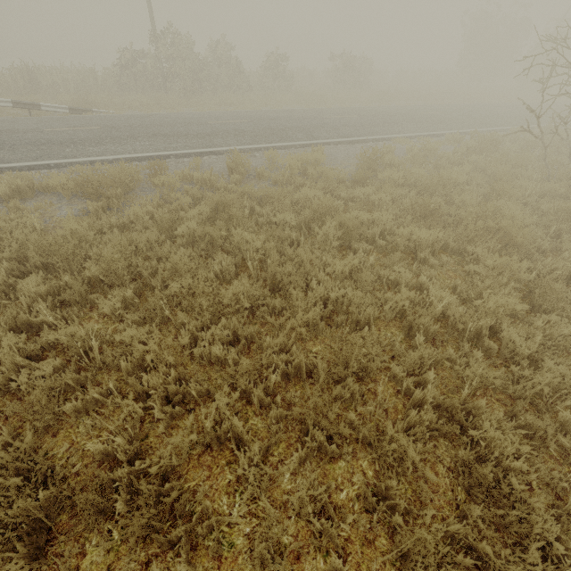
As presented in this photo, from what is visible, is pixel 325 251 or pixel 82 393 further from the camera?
pixel 325 251

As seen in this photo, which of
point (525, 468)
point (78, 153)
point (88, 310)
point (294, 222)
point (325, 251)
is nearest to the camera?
point (525, 468)

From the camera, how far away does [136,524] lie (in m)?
1.98

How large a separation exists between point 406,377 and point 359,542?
157cm

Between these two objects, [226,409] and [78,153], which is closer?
[226,409]

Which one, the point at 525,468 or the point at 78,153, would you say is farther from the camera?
the point at 78,153

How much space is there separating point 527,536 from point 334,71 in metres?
28.6

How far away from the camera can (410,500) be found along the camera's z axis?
2504 millimetres

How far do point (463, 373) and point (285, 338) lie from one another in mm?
2014

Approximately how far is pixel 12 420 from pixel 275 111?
54.5ft

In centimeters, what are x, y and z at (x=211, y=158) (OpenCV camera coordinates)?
(-238, -412, 925)

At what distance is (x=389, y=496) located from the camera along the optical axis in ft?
7.82

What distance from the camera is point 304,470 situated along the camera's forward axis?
2.66 m

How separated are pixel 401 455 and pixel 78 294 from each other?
14.5 feet

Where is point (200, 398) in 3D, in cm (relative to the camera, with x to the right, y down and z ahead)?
(-95, 125, 317)

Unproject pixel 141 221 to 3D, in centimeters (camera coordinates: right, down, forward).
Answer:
(-286, -127, 567)

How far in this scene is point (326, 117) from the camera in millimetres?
14039

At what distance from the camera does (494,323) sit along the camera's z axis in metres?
4.00

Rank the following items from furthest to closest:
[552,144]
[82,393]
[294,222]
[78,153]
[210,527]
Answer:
[552,144], [78,153], [294,222], [82,393], [210,527]

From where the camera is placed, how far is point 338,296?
4.12 metres

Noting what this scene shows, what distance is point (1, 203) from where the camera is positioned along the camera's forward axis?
6266mm

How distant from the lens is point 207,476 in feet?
8.52
